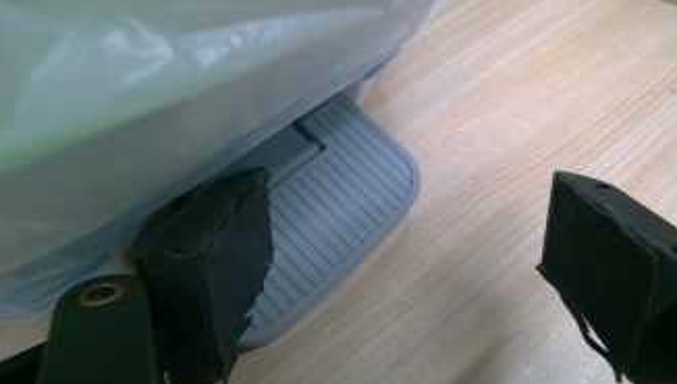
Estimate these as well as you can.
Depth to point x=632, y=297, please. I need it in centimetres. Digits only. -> 6.7
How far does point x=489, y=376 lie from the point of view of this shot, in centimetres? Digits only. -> 10.7
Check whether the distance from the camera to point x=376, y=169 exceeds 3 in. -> yep
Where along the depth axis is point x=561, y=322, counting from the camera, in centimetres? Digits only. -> 11.3
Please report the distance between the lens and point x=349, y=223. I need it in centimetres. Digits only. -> 11.7
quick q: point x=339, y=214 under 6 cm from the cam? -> nope
